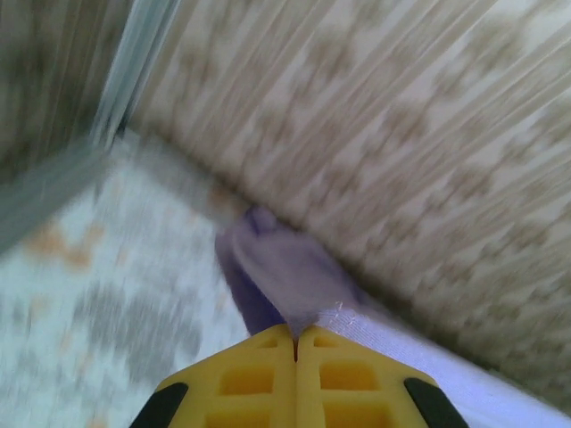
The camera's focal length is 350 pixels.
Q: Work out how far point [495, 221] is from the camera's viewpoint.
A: 556 mm.
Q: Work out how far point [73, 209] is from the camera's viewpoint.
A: 442 mm.
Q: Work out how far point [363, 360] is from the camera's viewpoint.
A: 71 mm.
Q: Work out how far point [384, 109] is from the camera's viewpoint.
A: 488 mm.
